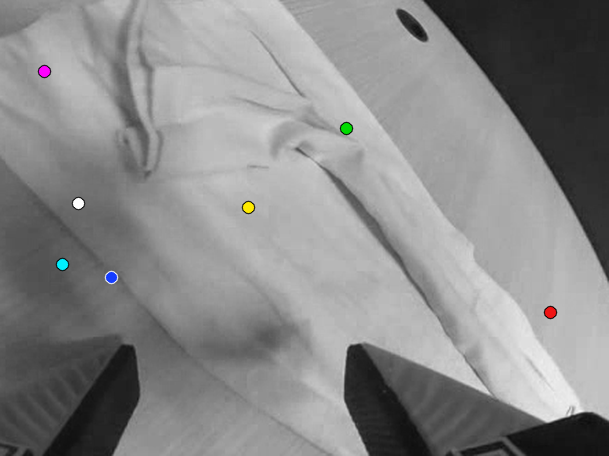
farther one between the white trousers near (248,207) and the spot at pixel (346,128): The spot at pixel (346,128)
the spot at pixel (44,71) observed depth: 14.8 centimetres
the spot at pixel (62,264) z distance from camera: 13.8 centimetres
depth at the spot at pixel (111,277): 15.0 centimetres
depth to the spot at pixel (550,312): 41.3 centimetres
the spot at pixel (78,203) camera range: 14.7 centimetres
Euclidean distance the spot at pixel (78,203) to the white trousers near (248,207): 7.9 centimetres
